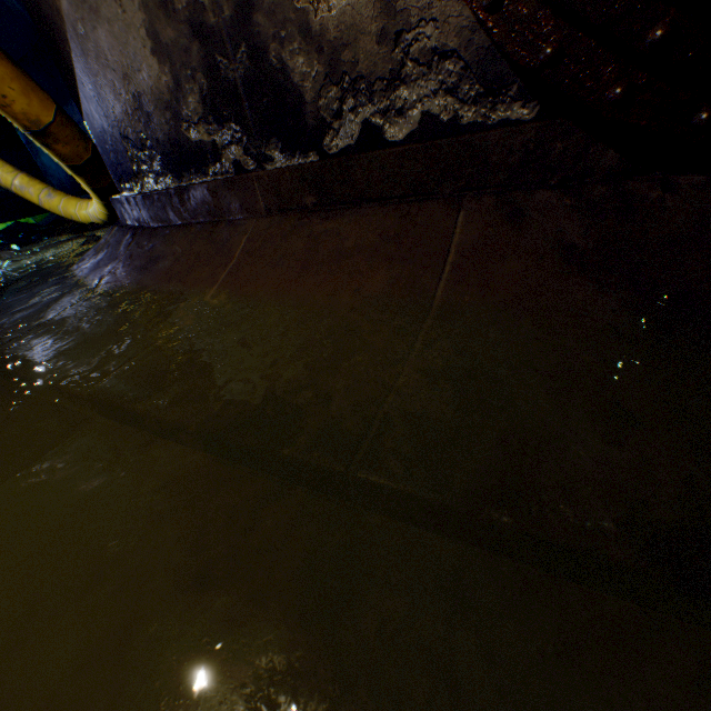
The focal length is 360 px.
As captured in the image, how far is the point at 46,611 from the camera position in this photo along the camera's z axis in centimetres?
85

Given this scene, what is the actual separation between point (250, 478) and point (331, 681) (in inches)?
22.1

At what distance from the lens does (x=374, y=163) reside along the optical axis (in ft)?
5.78

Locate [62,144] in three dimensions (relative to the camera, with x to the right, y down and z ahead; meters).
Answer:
(-2.85, -2.05, 3.46)

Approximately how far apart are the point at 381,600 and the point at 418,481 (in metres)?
0.25

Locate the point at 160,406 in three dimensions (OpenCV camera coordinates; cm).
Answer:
(-70, 18, 127)

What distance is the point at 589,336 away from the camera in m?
1.05

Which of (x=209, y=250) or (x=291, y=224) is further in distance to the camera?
(x=209, y=250)

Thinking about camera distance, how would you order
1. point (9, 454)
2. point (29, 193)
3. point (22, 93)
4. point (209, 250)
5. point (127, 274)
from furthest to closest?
point (29, 193) > point (22, 93) > point (127, 274) > point (209, 250) > point (9, 454)

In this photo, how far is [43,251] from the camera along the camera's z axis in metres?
4.71

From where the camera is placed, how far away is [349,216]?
183 cm

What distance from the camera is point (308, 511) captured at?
3.10 feet

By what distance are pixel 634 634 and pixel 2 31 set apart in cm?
1153

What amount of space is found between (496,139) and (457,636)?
1694 millimetres

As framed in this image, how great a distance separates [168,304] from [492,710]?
2.10 metres

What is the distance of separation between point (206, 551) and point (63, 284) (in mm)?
3090

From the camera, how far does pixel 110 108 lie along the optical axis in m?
2.47

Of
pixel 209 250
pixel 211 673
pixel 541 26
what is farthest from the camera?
pixel 209 250

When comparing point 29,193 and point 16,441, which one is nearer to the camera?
point 16,441

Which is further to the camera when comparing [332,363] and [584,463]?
[332,363]

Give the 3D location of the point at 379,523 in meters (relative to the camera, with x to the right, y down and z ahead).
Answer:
(0.06, 0.42, 0.88)

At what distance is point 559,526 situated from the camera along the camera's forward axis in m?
0.68

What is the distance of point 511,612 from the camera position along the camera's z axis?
680 millimetres
